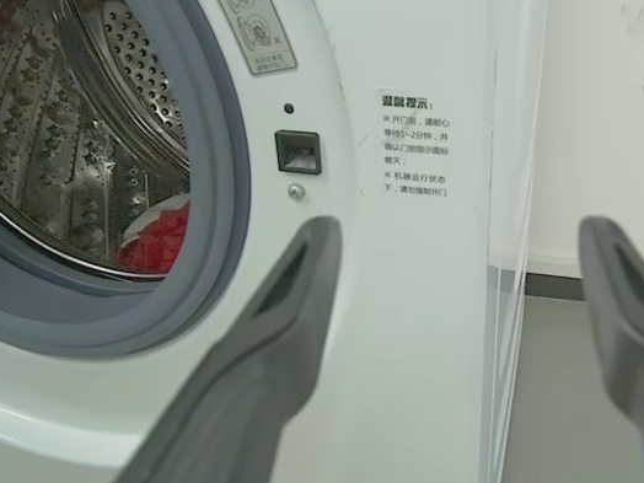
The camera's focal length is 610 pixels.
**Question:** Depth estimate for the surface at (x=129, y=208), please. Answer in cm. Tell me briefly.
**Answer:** I'd estimate 75.6 cm.

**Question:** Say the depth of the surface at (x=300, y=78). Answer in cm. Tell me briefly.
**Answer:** The surface at (x=300, y=78) sits about 29.2 cm away.

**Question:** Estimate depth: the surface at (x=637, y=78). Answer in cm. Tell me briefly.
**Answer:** The camera is 75.3 cm from the surface at (x=637, y=78).

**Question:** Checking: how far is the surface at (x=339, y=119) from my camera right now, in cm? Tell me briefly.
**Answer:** Roughly 29.4 cm.

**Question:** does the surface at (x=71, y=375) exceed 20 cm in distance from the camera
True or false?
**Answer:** true

